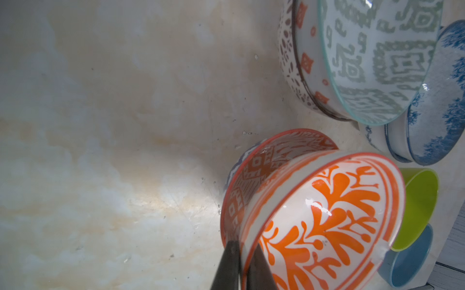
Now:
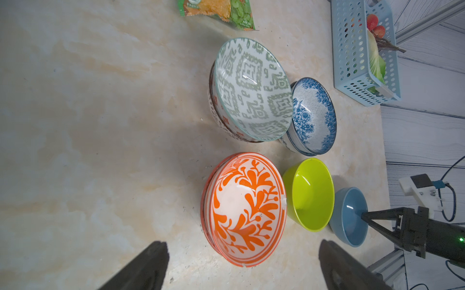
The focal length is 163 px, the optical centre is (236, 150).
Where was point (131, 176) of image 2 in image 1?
[139, 118]
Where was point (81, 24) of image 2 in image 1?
out of view
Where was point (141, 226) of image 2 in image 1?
[145, 188]
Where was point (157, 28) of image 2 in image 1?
out of view
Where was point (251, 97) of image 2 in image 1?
[347, 37]
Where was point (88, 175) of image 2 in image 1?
[77, 100]
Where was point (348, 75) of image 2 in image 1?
out of view
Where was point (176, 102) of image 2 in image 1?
[223, 16]
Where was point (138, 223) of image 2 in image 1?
[140, 183]
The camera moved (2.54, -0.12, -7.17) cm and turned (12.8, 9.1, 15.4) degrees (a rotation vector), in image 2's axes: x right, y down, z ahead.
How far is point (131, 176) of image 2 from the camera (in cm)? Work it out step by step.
Match in image 1: (139, 118)
Lens distortion: small
Corrected for the turn = (139, 118) rotated by (-12.8, -9.1, -15.4) degrees = (100, 187)
Disparity in x = 100 - 131 = -31 px
Pixels from centre = 100 - 236 = -136 px
Depth = (focal length · move right - pixels from centre · move ahead) / disparity = (163 · 2.54 - (-136) · (-7.17)) / (-31) = (414.02 - 975.12) / (-31) = -561.1 / (-31) = 18.1 cm
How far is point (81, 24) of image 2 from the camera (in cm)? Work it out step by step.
Match in image 1: out of view, so can't triangulate
Estimated depth ≈ 17.1 cm
